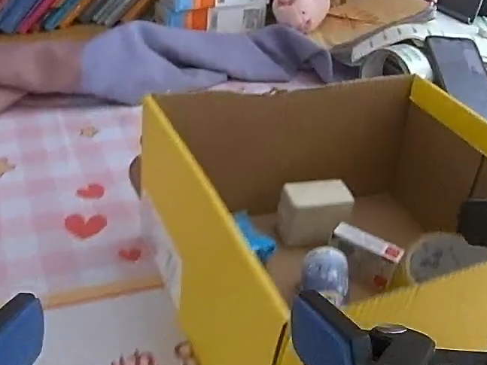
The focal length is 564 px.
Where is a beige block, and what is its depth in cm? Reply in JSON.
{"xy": [315, 207], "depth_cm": 41.1}
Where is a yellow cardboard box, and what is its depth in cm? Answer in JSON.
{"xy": [226, 289], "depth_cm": 26.6}
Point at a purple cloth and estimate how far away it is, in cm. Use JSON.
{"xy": [167, 62], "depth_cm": 66.3}
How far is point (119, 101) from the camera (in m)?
0.64
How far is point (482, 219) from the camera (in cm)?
19.3
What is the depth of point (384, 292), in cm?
37.1
